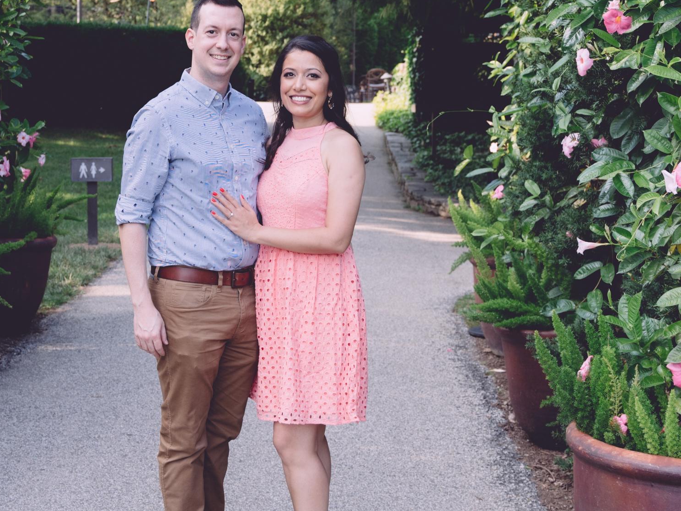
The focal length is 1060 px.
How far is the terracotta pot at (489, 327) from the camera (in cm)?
600.8
